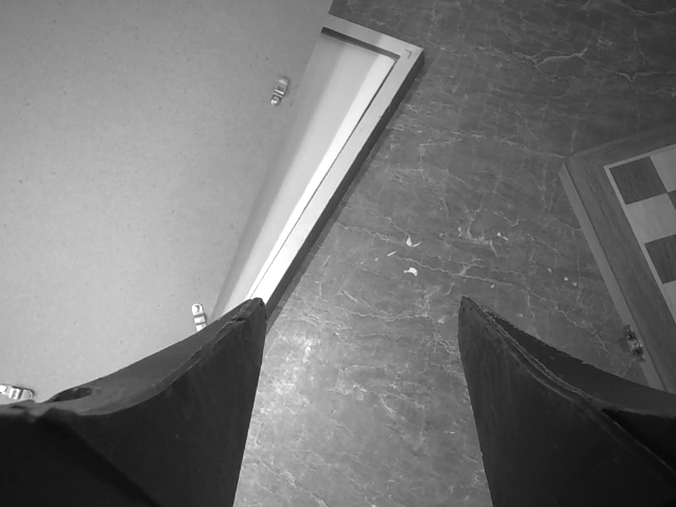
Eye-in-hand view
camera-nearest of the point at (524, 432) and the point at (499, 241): The point at (524, 432)
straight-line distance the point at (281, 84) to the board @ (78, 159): 153 millimeters
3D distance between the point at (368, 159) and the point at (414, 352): 171 millimeters
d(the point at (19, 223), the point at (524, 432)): 347 millimeters
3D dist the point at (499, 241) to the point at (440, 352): 101 millimeters
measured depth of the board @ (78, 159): 320 millimeters
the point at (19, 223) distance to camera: 319 millimeters
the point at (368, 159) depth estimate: 403 millimeters
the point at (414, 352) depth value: 351 millimeters
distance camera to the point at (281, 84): 354 millimeters
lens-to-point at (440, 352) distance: 347 millimeters
